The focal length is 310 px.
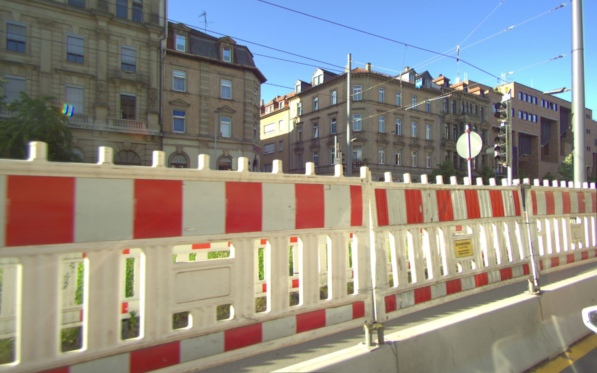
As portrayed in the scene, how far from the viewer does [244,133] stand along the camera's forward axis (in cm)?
2931

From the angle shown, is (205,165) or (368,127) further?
(368,127)

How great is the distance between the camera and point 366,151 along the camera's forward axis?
1468 inches

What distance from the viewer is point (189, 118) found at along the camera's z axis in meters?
26.9

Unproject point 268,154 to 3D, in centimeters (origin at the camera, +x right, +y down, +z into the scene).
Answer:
(-542, -544, 5096)

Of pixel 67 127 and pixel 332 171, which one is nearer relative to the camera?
pixel 67 127

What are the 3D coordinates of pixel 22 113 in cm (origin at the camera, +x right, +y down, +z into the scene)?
(-1638, -424, 1805)

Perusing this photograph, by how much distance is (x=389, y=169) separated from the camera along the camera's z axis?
39.2 m

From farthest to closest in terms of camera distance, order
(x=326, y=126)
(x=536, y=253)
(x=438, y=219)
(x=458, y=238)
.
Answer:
1. (x=326, y=126)
2. (x=458, y=238)
3. (x=536, y=253)
4. (x=438, y=219)

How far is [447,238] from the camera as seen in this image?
5.73 meters

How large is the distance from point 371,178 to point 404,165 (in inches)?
246

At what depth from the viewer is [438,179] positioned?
39.4 meters

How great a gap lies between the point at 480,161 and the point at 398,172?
64.7 ft

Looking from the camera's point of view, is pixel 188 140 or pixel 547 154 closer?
pixel 188 140

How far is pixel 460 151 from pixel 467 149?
0.54ft

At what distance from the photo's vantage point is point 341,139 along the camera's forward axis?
38226mm

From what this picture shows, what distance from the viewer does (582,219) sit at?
12.9 feet

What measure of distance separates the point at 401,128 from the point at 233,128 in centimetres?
2288

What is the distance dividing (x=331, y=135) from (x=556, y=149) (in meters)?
57.2

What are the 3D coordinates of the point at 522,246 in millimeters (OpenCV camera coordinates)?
(2231, 558, 3082)

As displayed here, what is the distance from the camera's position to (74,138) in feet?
73.8

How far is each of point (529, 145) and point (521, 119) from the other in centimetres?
661

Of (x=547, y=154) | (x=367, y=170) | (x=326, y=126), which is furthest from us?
(x=547, y=154)
